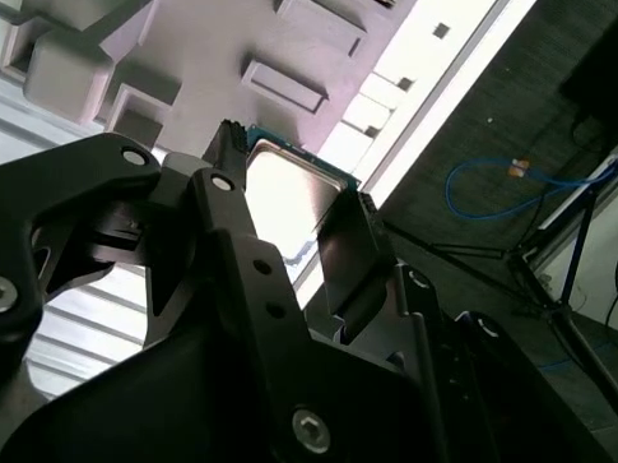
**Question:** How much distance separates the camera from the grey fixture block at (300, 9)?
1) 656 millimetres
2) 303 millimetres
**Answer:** 2

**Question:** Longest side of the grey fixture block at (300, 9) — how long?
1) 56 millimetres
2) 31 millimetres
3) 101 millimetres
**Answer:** 1

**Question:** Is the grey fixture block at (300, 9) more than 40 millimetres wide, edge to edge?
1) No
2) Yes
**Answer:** 1

